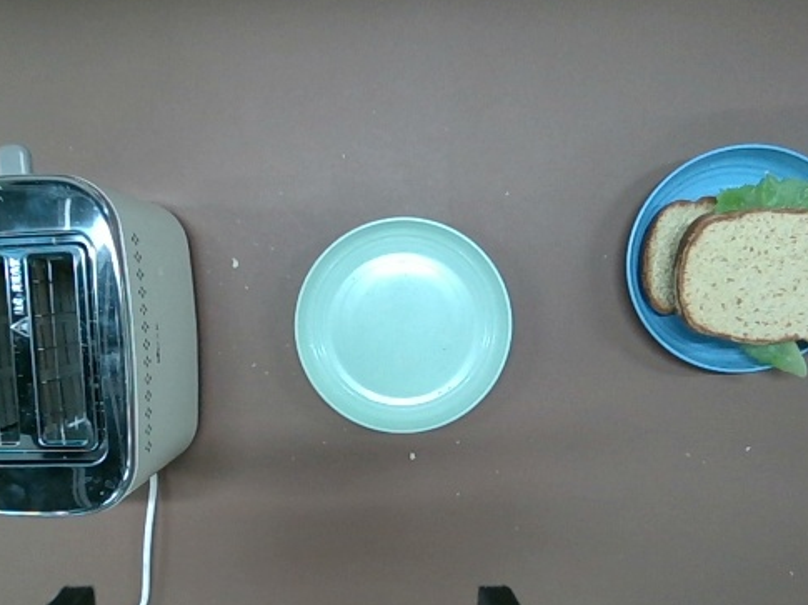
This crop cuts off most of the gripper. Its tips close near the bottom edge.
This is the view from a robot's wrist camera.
Relative to the jaws, the side-to-side position of the silver toaster at column 59, row 344 is 7.7 in left.
The fingertips would draw level with the silver toaster at column 59, row 344 after a forward move of 12.8 in.
